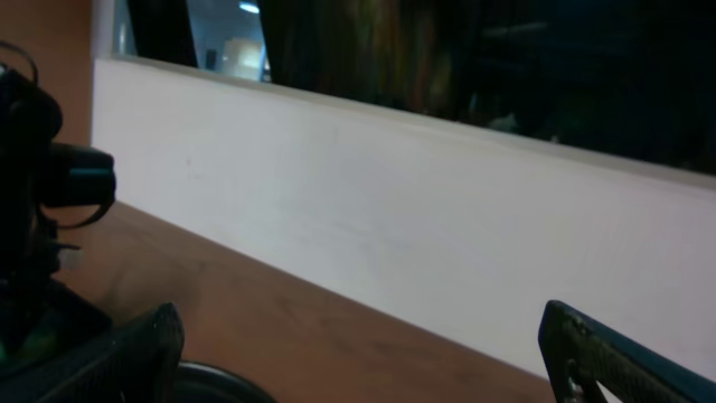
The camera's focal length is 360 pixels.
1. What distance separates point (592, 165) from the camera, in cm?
Approximately 54.9 cm
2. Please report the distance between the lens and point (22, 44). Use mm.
Approximately 771 mm
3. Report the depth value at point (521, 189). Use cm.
Approximately 58.6 cm
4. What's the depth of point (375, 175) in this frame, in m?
Approximately 0.675 m
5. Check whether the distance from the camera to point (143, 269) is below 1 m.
Yes
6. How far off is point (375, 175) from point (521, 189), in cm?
Approximately 25.1 cm
